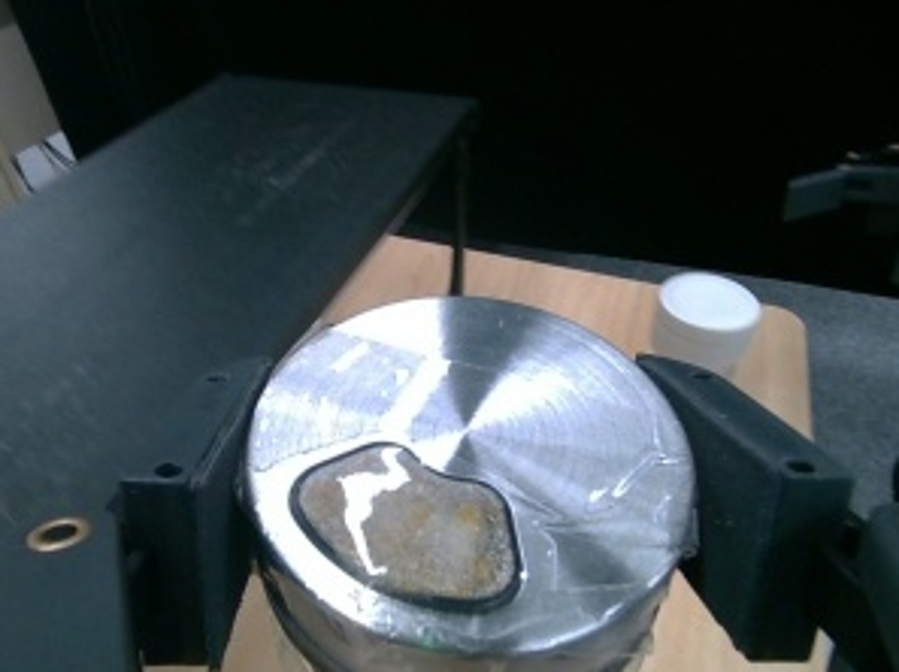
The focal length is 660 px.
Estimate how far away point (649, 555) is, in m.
0.07
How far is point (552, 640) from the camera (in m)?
0.07
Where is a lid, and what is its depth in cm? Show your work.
Location: (467, 494)
Edge pixels: (249, 508), (691, 508)
Apparent size = 691 − 249 = 442 px
Real size ≈ 5.1 cm
Distance = focal length × real size / apparent size = 660 × 5.1 / 442 = 7.6 cm
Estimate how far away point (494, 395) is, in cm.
8.6
